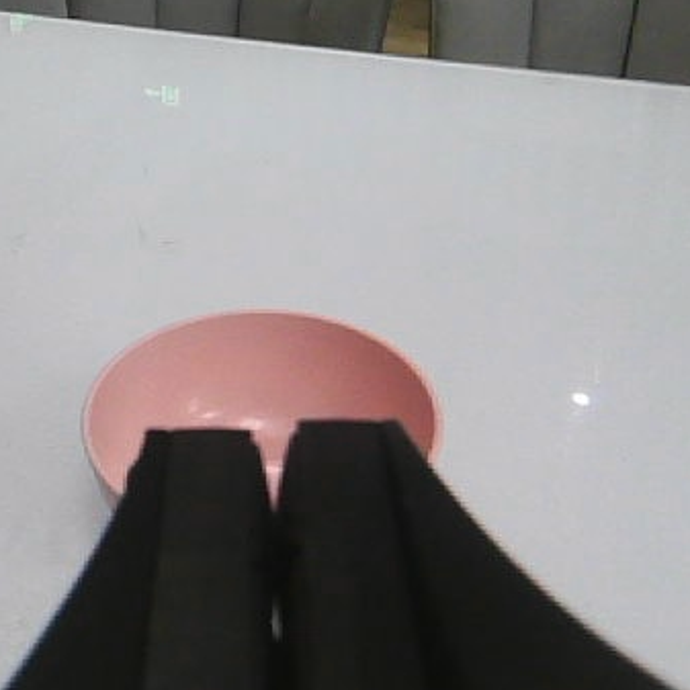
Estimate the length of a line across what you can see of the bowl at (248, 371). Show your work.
Actual size ≈ 13.5 cm
Edges: (84, 405), (434, 400)
Apparent size = √((434 - 84)² + (405 - 400)²) = 350 px
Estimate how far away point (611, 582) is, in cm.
38.3
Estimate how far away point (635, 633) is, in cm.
36.4
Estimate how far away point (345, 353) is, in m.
0.439
